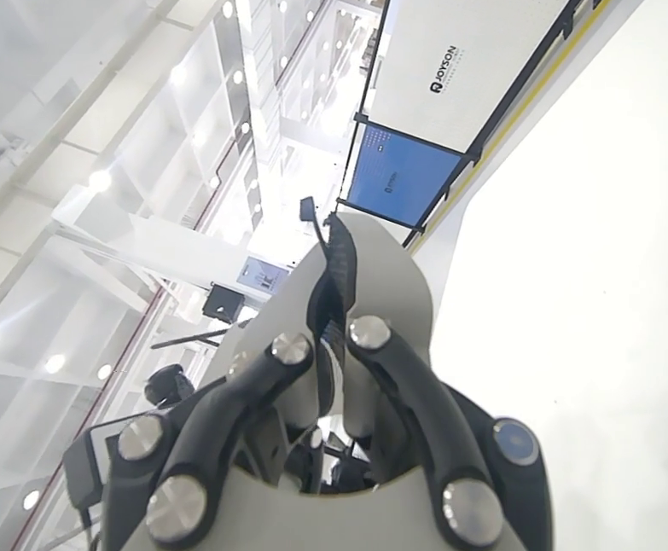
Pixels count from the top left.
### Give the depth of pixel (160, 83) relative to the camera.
509.5 cm

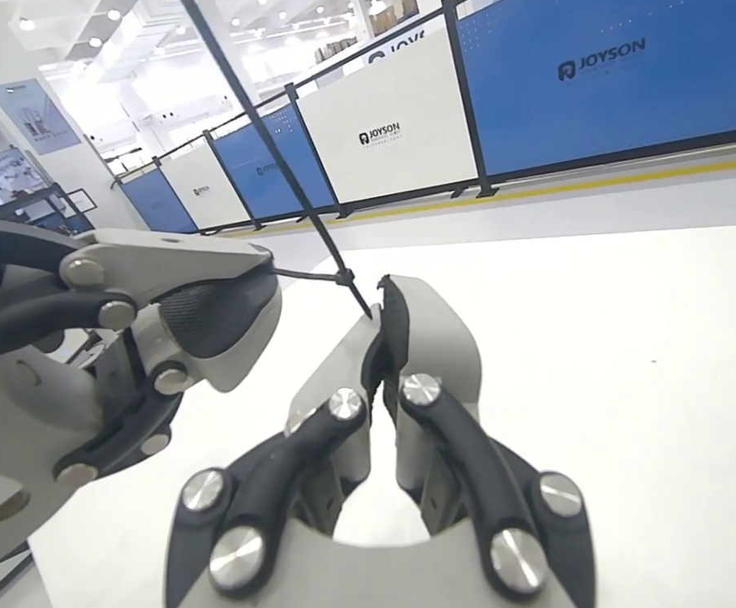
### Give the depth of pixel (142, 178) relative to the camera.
457.8 cm

